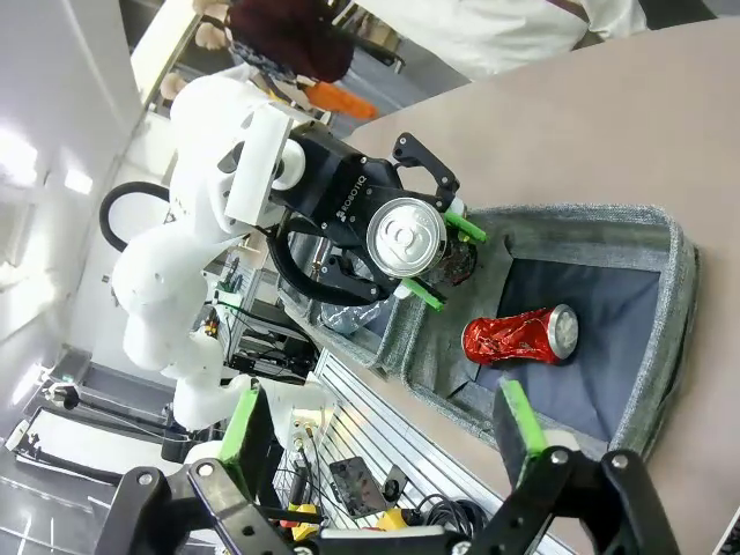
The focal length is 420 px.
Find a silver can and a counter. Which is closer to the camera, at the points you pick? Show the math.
Silver can: at (407, 235), depth ≈ 29.2 cm
Counter: at (648, 128), depth ≈ 37.4 cm
Comparison: 29.2 < 37.4
Answer: silver can
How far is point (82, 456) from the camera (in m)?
3.010
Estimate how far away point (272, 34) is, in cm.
175.2
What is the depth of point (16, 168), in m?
2.059
